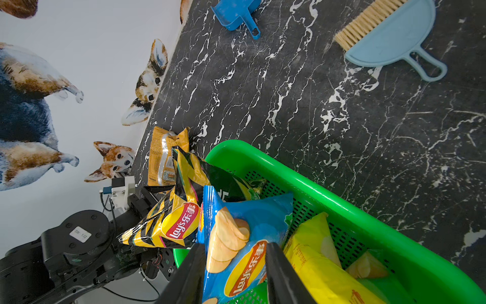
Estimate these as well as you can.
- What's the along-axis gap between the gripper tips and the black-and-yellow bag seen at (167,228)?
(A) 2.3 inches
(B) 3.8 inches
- B
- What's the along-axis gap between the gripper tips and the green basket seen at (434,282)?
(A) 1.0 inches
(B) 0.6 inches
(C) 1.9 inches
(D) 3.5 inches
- C
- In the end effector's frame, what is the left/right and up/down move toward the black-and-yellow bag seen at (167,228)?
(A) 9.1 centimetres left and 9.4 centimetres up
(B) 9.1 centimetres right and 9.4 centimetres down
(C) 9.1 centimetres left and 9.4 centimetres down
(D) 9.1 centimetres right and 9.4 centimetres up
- C
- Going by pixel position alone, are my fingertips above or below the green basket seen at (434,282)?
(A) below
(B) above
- B
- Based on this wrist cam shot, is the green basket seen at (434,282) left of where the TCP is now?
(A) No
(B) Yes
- A
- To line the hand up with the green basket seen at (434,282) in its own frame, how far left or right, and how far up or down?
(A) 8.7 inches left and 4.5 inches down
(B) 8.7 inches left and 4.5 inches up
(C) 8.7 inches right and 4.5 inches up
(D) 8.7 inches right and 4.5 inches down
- D
